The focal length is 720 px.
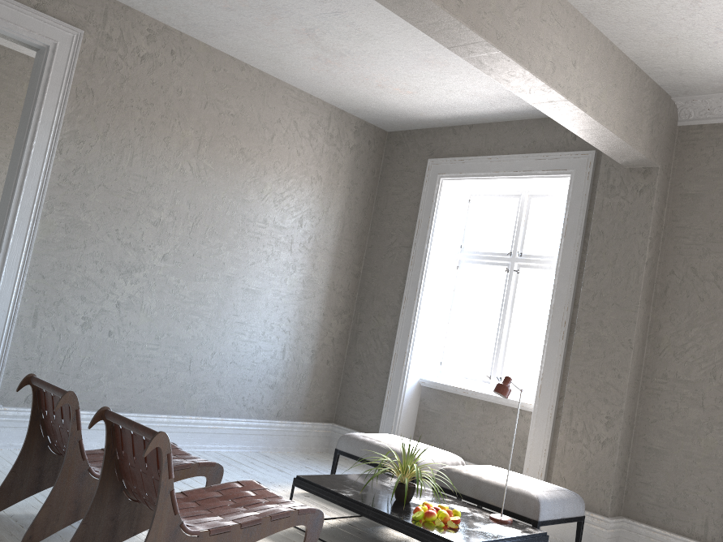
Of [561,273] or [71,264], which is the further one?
[561,273]

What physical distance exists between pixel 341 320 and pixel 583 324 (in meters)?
2.66

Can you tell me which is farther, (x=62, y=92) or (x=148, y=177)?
(x=148, y=177)

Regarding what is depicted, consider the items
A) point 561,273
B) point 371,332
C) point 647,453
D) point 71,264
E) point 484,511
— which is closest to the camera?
point 484,511

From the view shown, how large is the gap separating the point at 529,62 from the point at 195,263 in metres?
3.30

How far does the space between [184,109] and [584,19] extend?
10.5 feet

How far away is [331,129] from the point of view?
6893mm

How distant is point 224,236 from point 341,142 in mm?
1593

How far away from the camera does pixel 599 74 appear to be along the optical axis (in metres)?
4.36

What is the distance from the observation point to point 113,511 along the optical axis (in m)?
3.24

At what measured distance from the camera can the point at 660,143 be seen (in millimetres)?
5023

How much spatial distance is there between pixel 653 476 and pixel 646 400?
517 millimetres

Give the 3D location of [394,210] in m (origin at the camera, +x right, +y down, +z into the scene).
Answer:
(0.33, -0.60, 7.13)

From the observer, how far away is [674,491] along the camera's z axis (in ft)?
15.6

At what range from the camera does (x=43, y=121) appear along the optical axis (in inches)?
199

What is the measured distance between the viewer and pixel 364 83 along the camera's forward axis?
6099 mm

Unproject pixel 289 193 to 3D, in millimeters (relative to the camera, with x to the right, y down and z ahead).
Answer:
(-658, -709, 6598)

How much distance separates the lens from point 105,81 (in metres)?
5.37

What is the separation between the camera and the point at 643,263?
16.4 ft

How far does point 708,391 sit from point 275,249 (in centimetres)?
373

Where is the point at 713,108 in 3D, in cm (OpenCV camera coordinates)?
(252, -116, 501)

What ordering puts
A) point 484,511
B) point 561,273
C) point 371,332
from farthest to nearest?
point 371,332
point 561,273
point 484,511

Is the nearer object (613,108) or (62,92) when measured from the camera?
(613,108)
